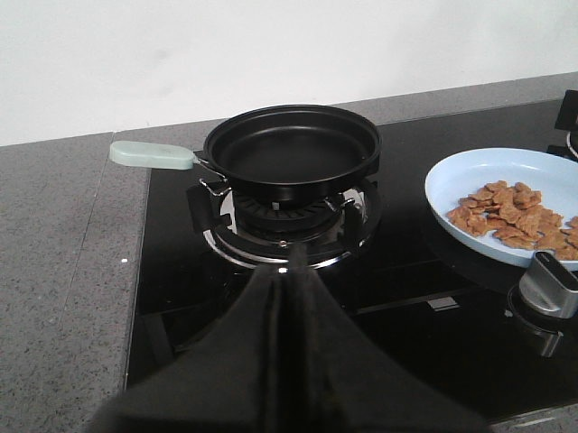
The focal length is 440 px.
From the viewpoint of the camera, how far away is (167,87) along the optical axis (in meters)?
0.637

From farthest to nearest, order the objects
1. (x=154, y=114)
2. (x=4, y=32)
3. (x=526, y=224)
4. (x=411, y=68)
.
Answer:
(x=411, y=68) → (x=154, y=114) → (x=4, y=32) → (x=526, y=224)

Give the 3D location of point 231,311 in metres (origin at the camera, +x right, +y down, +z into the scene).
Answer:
(-0.012, 0.024, 0.094)

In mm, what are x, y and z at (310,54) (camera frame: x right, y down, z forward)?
(30, -208, 651)

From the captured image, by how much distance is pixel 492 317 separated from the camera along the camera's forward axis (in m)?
0.340

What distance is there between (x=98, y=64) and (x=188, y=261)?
345mm

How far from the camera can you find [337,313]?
0.295ft

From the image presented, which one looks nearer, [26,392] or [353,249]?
[26,392]

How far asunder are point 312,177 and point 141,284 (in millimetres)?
179

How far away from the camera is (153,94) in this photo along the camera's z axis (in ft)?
2.092

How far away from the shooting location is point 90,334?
0.350 metres

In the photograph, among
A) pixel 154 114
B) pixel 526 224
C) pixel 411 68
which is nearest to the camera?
pixel 526 224

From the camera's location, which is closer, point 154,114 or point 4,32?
point 4,32

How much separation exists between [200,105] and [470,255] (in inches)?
17.22

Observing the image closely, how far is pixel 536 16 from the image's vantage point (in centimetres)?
69.2

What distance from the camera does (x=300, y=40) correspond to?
636 mm

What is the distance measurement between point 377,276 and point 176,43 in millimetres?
423

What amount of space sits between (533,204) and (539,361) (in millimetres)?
175

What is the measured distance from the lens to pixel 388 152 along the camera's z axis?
56.0cm

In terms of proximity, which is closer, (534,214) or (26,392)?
(26,392)

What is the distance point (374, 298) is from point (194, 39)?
0.434 m

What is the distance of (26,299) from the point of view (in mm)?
384

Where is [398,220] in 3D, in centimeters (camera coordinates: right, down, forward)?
(10.9, 2.4, 44.5)
